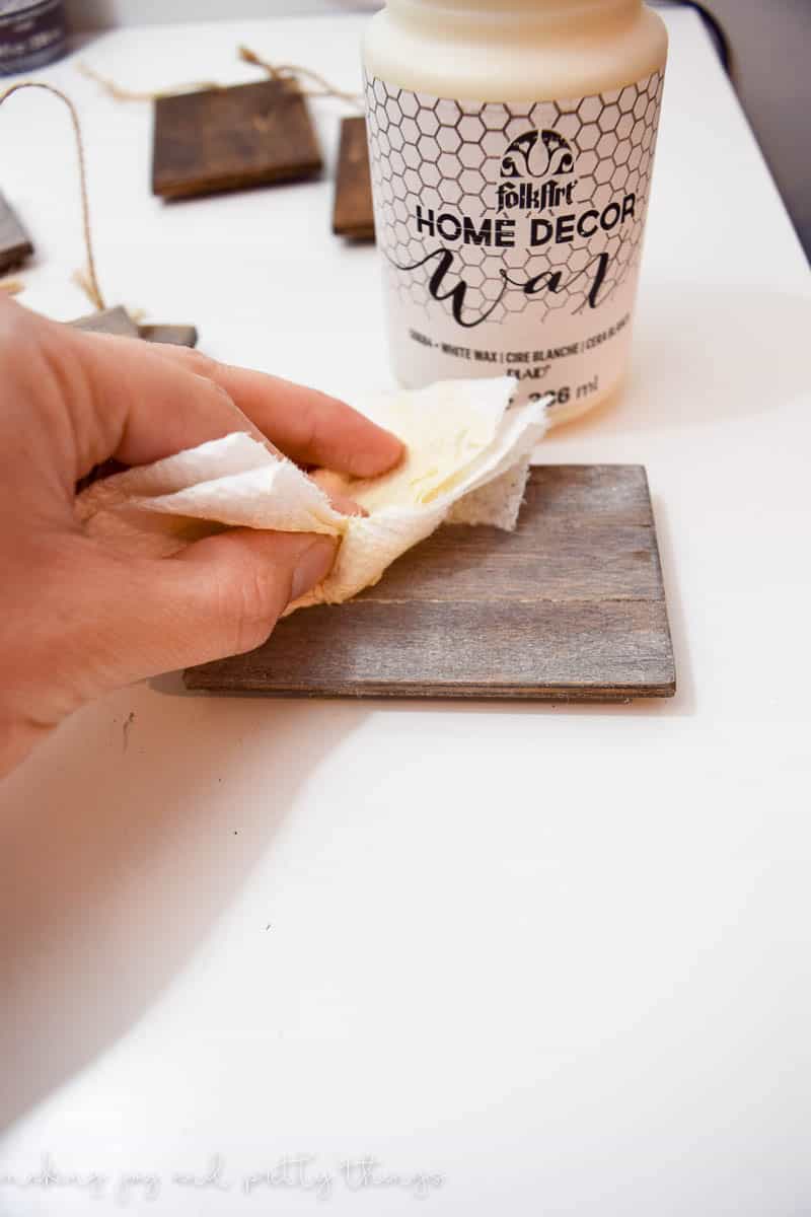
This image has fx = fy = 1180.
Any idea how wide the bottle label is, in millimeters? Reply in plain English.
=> In reality, the bottle label is 60 mm wide.
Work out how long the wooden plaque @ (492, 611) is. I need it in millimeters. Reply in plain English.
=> At its longest, the wooden plaque @ (492, 611) measures roughly 97 mm.
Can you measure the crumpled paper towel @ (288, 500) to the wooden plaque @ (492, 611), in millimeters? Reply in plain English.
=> As the crow flies, the crumpled paper towel @ (288, 500) to the wooden plaque @ (492, 611) is 47 mm.
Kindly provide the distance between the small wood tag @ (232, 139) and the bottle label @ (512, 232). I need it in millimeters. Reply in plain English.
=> distance from the small wood tag @ (232, 139) to the bottle label @ (512, 232) is roughly 183 mm
